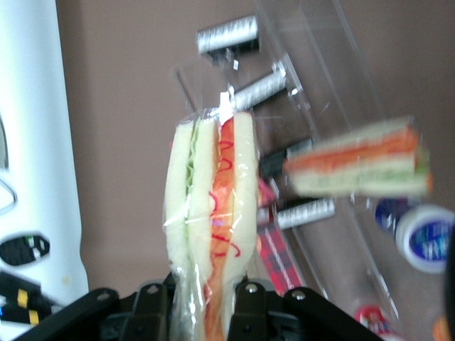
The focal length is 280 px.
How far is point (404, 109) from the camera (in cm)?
44.3
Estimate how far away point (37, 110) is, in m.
0.512
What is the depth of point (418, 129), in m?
0.445
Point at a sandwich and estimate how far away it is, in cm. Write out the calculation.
Position in the image: (210, 192)
Opposite edges: (164, 226), (256, 226)
Size in the image = 256 - 164 = 92 px
Real size ≈ 4.6 cm
Depth = focal length × real size / size in the image = 280 × 4.6 / 92 = 14.0 cm
